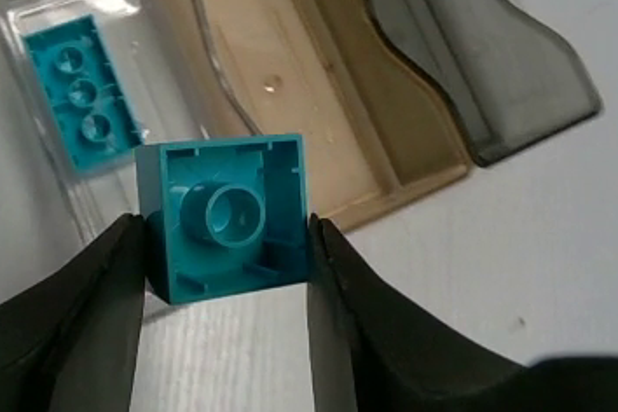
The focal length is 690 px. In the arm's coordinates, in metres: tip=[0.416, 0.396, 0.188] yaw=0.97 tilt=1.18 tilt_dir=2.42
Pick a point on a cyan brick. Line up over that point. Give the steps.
Cyan brick: at (222, 215)
Where the gripper would land: (228, 234)
Offset right in the picture: about -0.003 m
Offset up in the picture: about 0.003 m
Picture right, in the arm's axes = (cos(yaw), sin(yaw)) = (cos(0.97), sin(0.97)) = (0.565, 0.825)
Picture up, in the arm's axes = (-sin(yaw), cos(yaw)) = (-0.825, 0.565)
Move = offset right * picture right + offset up * picture up = -0.003 * (0.565, 0.825) + 0.003 * (-0.825, 0.565) = (-0.004, -0.001) m
New position = tip + move = (0.416, 0.396) + (-0.004, -0.001) = (0.412, 0.395) m
Distance to move = sqrt((-0.004)^2 + (-0.001)^2) = 0.004 m
Lined up already (within 0.02 m)? 0.004 < 0.02, so yes
